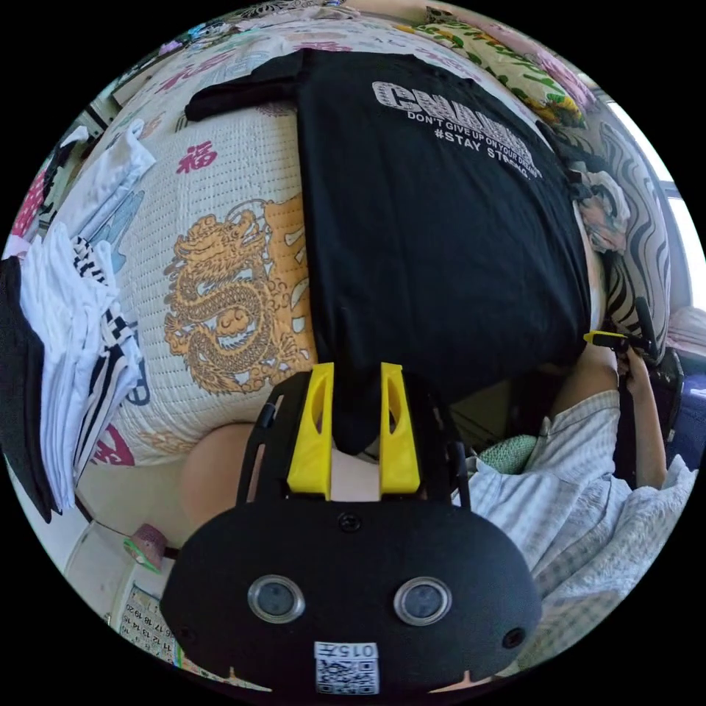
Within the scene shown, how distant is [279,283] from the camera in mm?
167

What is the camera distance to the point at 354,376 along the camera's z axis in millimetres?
198

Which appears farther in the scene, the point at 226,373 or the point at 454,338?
the point at 454,338

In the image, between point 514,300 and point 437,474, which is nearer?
point 437,474

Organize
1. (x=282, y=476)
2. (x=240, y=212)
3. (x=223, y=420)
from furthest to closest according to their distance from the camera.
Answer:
(x=223, y=420)
(x=240, y=212)
(x=282, y=476)

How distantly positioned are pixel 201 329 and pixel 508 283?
0.35 metres

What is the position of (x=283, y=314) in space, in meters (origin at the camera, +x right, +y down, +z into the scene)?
(-0.066, -0.040, 0.173)

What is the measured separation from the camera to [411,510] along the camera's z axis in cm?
4.7

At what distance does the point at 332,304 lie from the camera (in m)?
0.18

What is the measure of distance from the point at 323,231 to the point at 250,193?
0.09 metres

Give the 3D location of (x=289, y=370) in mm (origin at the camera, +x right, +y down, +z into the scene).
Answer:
(-63, 10, 183)

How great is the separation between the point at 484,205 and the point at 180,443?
19.07 inches

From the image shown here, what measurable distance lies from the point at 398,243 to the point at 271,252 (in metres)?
0.12

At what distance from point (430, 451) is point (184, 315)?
21.3 cm

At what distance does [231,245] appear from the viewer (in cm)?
14.9

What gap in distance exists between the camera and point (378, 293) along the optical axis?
188mm

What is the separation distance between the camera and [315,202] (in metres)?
0.15

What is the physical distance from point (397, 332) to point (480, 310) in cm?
11.3

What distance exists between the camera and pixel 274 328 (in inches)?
6.81

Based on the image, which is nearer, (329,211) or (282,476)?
(282,476)

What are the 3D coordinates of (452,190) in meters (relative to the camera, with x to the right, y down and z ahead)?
(0.114, -0.203, 0.180)

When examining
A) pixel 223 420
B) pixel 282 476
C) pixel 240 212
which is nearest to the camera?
pixel 282 476

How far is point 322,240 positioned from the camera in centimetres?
16.6
